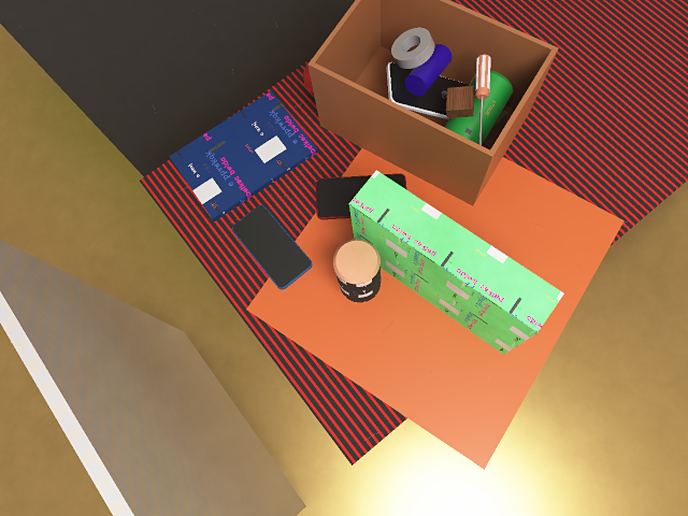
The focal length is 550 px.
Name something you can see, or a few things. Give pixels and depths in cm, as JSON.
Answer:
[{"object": "screwdriver", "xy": [482, 83], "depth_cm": 81.0}, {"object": "cylinder", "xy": [428, 71], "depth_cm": 83.1}, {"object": "block", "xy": [460, 102], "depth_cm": 81.2}]

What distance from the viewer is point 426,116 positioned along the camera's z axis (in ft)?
3.134

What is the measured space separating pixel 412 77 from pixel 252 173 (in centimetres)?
30.8

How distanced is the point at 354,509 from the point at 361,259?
39.13 inches

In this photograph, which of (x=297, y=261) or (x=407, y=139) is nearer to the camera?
(x=407, y=139)

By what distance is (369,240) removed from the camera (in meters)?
0.791

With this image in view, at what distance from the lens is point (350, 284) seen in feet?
2.491

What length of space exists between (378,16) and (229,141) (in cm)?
33.1

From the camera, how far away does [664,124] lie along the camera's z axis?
3.033 ft

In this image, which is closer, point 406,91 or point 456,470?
point 406,91

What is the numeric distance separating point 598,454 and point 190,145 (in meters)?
1.311

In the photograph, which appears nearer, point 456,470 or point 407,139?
point 407,139

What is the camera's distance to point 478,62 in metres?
0.824

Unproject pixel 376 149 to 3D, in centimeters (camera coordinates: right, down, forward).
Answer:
(5.5, -18.1, 92.3)

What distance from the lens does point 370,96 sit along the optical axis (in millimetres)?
784

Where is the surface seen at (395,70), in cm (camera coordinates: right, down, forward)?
(8.0, -29.2, 85.6)

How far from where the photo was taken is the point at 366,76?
3.241 feet

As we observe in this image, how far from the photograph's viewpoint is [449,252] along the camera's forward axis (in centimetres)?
68.1
